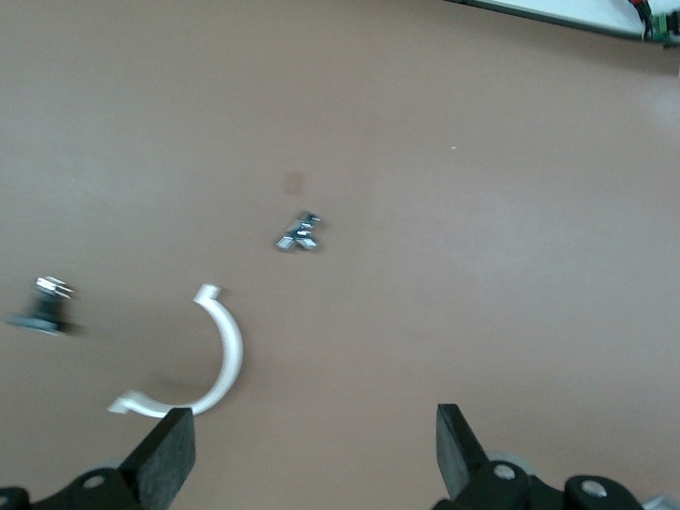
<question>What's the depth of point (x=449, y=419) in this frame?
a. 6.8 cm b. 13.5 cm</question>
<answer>b</answer>
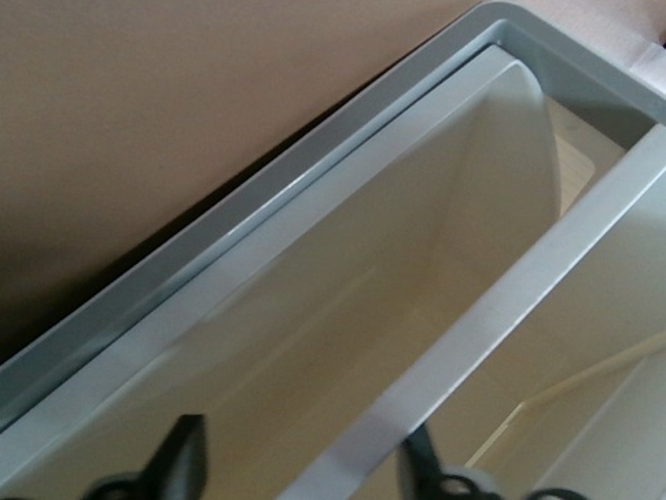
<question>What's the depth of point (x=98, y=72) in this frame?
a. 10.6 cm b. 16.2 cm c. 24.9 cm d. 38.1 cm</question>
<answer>a</answer>
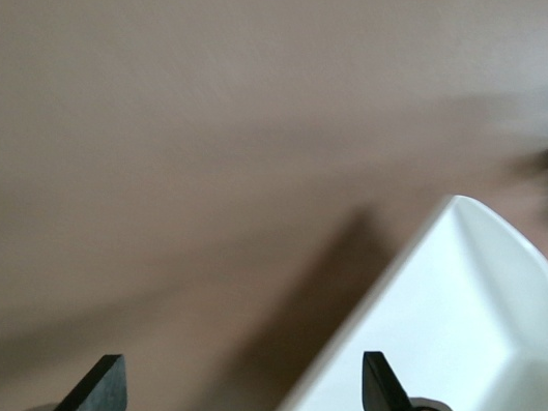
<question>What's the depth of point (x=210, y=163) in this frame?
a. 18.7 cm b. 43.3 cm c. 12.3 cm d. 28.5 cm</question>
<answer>d</answer>
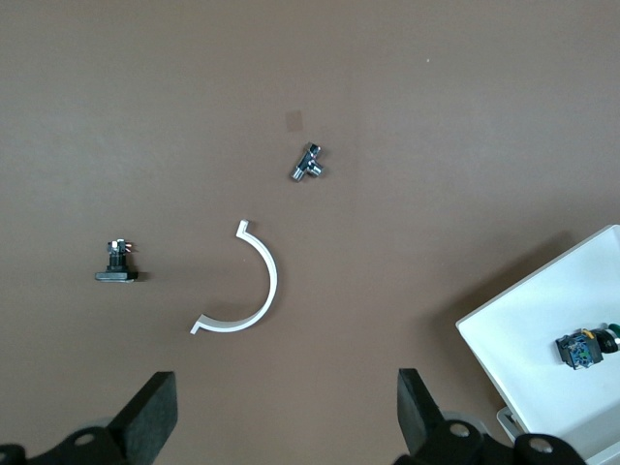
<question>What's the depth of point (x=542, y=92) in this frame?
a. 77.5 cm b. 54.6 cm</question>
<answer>b</answer>
